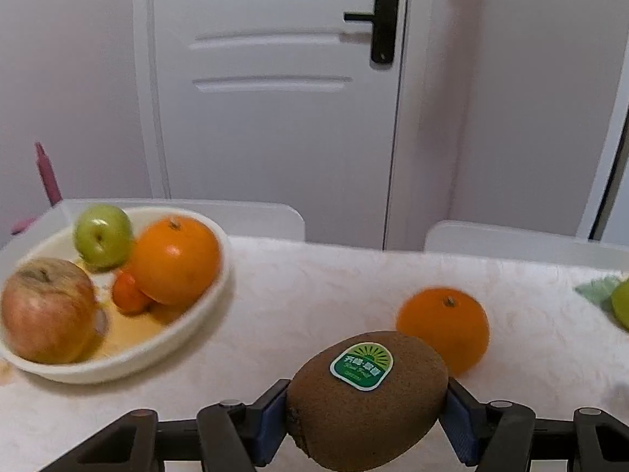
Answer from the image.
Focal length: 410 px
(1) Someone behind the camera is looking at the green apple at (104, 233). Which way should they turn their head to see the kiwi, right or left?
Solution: Right.
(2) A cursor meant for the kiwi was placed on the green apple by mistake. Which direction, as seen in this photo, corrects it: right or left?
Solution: Right.
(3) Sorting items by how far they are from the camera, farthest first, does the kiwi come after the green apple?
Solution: Yes.
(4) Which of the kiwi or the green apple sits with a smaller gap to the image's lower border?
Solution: The kiwi.
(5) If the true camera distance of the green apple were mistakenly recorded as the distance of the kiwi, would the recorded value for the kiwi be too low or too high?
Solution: Too high.
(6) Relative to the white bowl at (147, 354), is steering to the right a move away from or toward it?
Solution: Away from.
